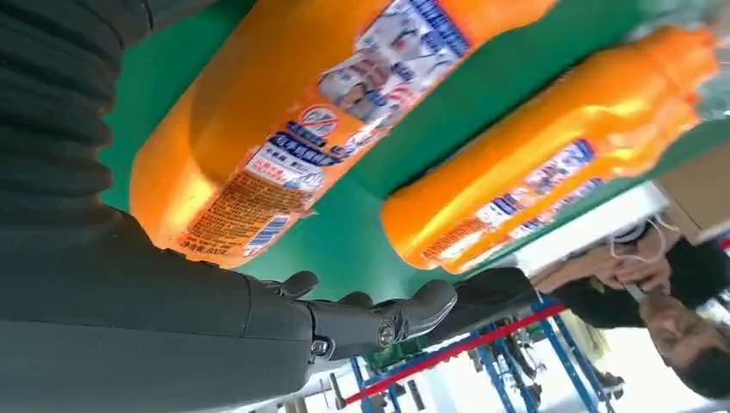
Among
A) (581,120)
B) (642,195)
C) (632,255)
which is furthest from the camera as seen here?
(632,255)

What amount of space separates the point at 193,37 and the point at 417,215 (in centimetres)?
22.9

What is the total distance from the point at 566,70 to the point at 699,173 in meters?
0.534

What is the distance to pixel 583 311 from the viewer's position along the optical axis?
1.342m

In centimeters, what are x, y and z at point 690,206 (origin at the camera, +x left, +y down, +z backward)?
(-56.5, -0.3, -63.9)

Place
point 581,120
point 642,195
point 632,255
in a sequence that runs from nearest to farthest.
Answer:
point 581,120, point 642,195, point 632,255

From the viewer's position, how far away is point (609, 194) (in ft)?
2.190

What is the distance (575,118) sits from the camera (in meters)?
0.278

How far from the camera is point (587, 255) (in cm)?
113.1

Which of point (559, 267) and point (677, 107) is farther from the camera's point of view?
point (559, 267)

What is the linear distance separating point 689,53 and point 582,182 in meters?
0.127

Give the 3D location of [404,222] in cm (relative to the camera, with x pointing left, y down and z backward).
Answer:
(-3.7, 1.3, -35.3)

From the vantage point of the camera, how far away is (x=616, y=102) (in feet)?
0.891

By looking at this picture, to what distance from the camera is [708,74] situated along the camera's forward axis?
26.9 cm

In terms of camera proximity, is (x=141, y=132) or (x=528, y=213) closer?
(x=141, y=132)

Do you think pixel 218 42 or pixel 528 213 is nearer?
pixel 218 42

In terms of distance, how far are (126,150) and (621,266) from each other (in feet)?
3.978

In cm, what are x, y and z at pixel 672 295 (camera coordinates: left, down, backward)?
(-102.9, 29.1, -123.3)

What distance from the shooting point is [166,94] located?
206 millimetres

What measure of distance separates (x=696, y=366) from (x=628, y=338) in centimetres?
292.7

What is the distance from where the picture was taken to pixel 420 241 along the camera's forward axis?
0.351 metres

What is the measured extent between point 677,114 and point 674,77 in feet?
0.255

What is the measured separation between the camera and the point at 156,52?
18.2cm
